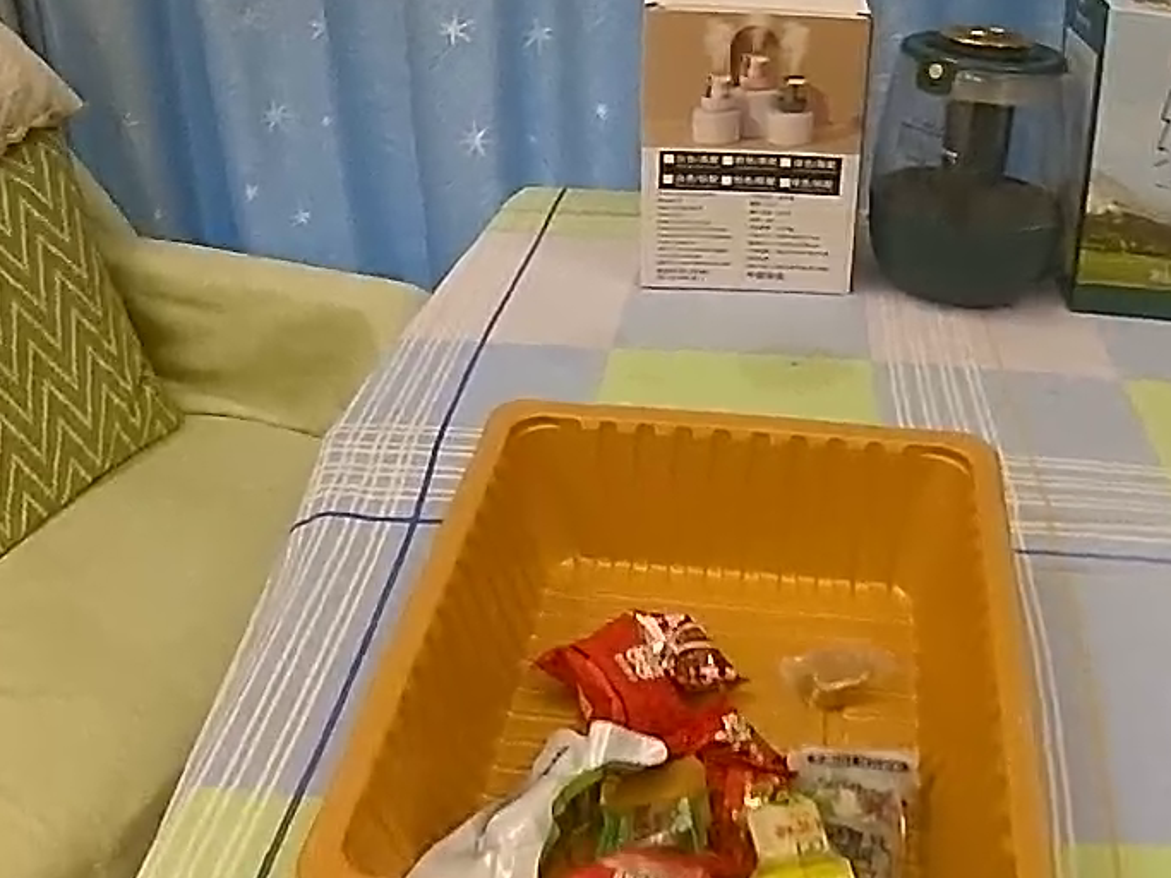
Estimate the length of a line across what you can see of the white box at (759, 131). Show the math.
True span ~ 13.3 cm
Edge pixels: (640, 128), (863, 135)
Span in pixels = sqrt((863 - 640)**2 + (135 - 128)**2) = 223 px
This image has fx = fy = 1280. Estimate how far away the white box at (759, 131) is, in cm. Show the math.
Distance = focal length * true span / span in pixels = 1280 * 13.3 / 223 = 76.3 cm
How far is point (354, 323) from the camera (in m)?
1.208
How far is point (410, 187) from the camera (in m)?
1.288
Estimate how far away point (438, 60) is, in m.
1.143
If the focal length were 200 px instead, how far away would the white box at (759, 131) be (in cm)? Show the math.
Distance = focal length * true span / span in pixels = 200 * 13.3 / 223 = 11.9 cm
